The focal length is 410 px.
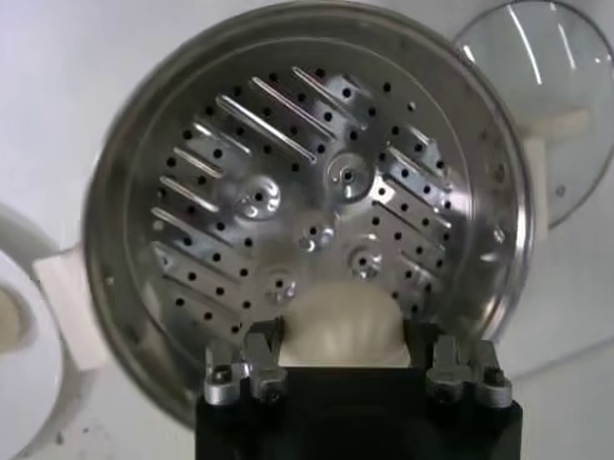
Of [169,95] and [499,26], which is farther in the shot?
[499,26]

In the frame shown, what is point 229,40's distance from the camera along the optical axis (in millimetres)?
255

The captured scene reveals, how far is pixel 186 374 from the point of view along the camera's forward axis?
11.83 inches

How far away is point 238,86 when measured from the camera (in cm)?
28.9

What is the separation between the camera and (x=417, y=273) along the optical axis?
338 millimetres

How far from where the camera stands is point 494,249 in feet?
1.007

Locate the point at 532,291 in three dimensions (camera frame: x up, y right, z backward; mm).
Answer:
(-86, 313, -553)

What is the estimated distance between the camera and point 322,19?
0.249m

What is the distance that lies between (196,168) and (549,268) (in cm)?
49.4

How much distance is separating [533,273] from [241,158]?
44.8 cm

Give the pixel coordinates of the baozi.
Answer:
(345,328)

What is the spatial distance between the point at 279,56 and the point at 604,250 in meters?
0.542

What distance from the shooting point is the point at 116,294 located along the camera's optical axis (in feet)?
0.886

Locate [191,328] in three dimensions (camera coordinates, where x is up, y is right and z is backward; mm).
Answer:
(-75, -88, -316)

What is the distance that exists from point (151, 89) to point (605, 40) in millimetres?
545

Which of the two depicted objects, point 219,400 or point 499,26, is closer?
point 219,400

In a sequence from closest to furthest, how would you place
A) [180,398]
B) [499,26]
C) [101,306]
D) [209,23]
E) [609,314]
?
[101,306] < [180,398] < [209,23] < [499,26] < [609,314]

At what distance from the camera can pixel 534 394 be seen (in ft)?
1.808
